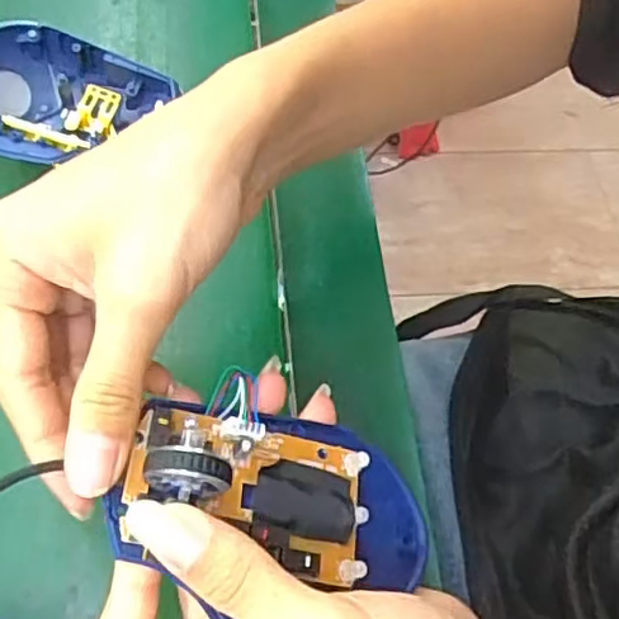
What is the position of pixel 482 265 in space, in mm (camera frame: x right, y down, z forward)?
(289, -76, 1257)

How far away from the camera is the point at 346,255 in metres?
0.37

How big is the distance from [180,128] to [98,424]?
3.72 inches

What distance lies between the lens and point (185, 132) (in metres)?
0.23

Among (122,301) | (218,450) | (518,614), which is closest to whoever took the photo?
(122,301)

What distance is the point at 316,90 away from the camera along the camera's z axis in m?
0.25

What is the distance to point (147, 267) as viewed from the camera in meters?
0.21

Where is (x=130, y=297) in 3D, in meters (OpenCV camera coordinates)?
(-0.052, -0.004, 0.213)

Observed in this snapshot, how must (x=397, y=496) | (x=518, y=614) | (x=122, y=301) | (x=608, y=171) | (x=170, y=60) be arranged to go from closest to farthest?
(x=122, y=301) → (x=397, y=496) → (x=518, y=614) → (x=170, y=60) → (x=608, y=171)

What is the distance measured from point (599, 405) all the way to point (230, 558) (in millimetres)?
247

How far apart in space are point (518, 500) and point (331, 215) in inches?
6.96

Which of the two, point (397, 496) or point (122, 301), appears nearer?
point (122, 301)

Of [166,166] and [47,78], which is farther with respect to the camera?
[47,78]

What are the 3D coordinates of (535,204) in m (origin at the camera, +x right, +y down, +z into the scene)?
(0.403, -0.190, 1.335)

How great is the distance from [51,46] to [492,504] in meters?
0.33

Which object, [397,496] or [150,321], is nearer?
[150,321]

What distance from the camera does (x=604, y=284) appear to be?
4.175 ft

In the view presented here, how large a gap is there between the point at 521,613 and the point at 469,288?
896 mm

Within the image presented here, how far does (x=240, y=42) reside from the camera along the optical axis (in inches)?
17.21

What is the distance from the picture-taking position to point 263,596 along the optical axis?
0.20m

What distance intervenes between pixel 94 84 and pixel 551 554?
1.086ft

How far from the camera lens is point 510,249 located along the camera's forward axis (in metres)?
1.28

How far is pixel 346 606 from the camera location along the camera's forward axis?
0.21 meters
